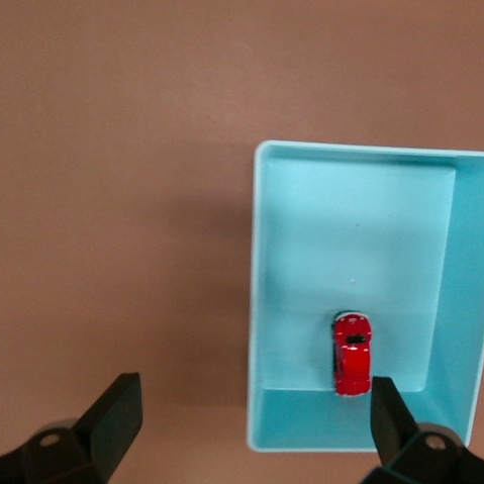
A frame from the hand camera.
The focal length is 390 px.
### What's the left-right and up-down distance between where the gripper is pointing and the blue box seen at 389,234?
I'd say 14 cm to the right and 4 cm up.

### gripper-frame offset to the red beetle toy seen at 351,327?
In the end effector's own frame, reaching the red beetle toy seen at 351,327 takes a move of 9 cm to the right, 7 cm down and 29 cm forward.

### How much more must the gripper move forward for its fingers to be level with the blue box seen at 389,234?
31 cm ahead.

